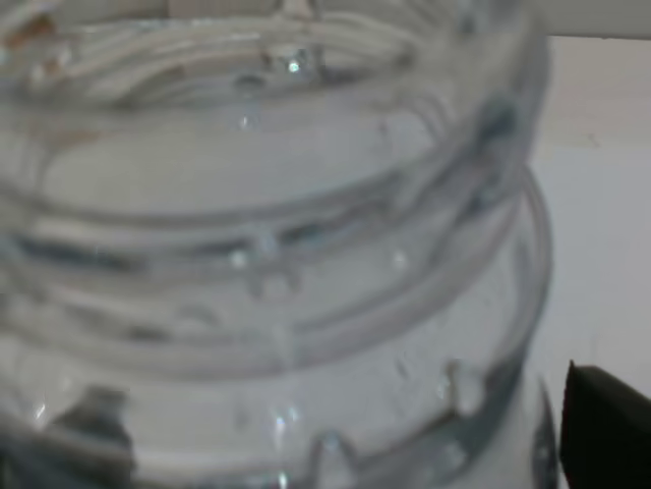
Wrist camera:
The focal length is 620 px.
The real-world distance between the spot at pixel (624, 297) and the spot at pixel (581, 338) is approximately 28 millimetres.
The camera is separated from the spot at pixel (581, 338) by 219 millimetres.
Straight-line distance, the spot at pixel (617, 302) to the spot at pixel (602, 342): 21 millimetres.
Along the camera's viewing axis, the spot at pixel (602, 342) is 218 millimetres out.
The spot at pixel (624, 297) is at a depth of 232 millimetres.
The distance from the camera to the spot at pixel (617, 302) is 231 millimetres.
